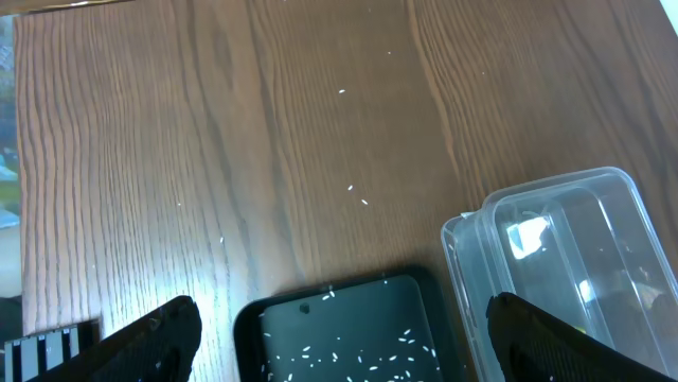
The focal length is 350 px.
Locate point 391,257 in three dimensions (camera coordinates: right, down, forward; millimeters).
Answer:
(50, 66, 349)

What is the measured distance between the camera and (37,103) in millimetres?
357

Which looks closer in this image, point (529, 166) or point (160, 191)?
point (160, 191)

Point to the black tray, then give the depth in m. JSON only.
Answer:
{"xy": [317, 308], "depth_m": 0.332}

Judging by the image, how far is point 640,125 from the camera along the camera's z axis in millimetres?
405

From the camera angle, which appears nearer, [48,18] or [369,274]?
[369,274]

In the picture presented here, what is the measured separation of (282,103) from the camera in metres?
0.377

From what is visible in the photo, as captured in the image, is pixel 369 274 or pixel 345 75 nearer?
pixel 369 274

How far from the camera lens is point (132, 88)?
0.369m

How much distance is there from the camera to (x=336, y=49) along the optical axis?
0.397 m

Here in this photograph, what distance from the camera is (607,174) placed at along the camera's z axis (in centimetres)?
27.1

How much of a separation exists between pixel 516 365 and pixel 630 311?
0.997 ft

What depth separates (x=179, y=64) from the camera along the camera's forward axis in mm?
379

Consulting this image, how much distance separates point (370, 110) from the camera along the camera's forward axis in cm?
38.2

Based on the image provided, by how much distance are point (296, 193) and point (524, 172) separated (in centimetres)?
25.2

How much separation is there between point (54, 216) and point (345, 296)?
11.64 inches

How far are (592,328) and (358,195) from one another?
26.7 centimetres

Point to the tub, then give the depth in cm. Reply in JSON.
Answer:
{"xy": [593, 212], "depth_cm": 30.9}

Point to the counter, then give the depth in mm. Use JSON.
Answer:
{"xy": [265, 126], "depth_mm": 370}

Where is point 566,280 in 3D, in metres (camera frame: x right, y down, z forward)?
(0.231, 0.091, 0.350)
